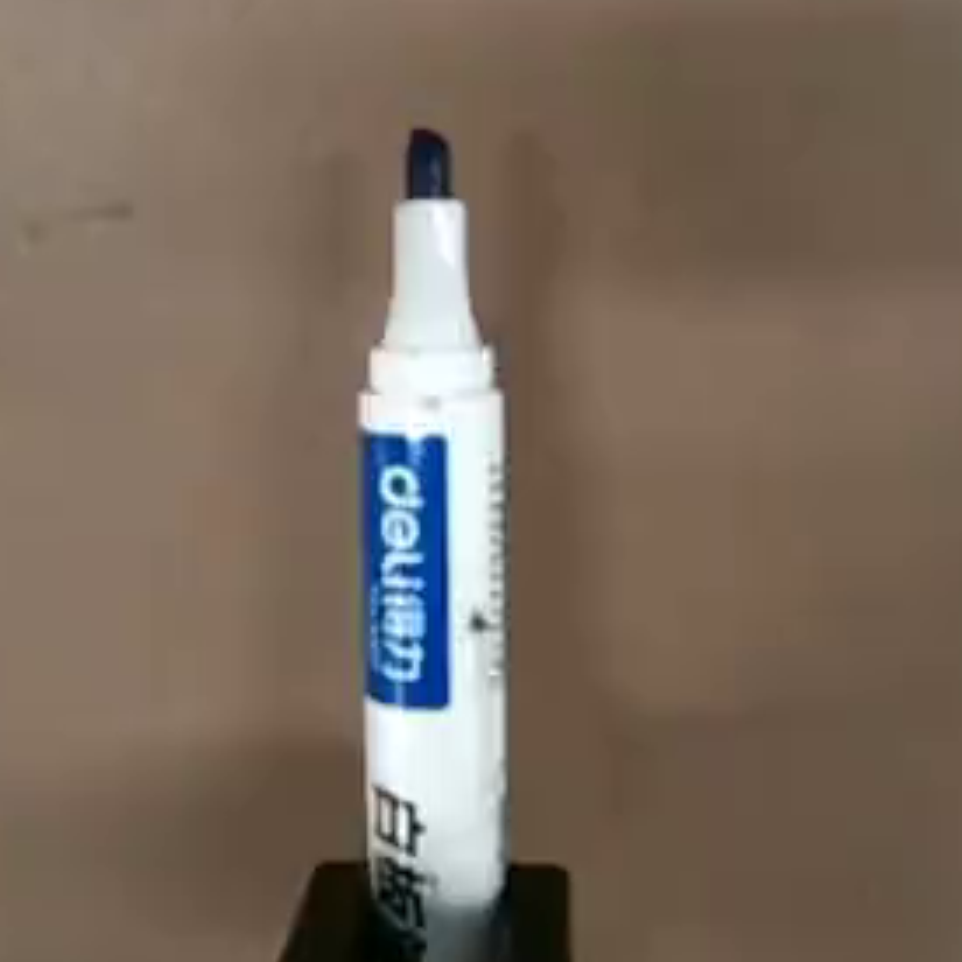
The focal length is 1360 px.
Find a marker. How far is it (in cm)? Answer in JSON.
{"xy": [428, 407], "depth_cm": 12.5}
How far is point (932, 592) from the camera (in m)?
0.170
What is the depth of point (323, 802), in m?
0.176
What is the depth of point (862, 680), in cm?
17.3
